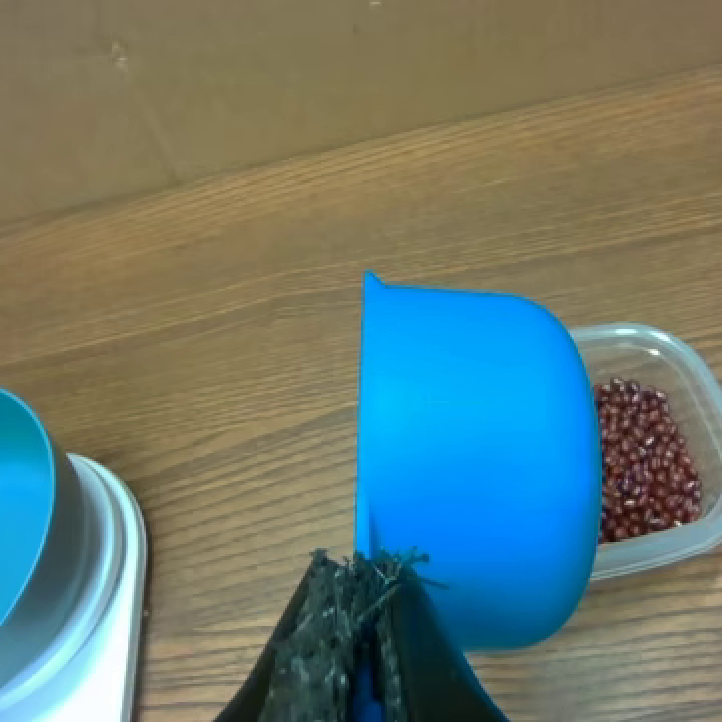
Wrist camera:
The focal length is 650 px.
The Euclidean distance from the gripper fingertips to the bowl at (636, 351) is twenty-seven centimetres.
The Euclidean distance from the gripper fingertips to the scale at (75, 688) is thirty centimetres.
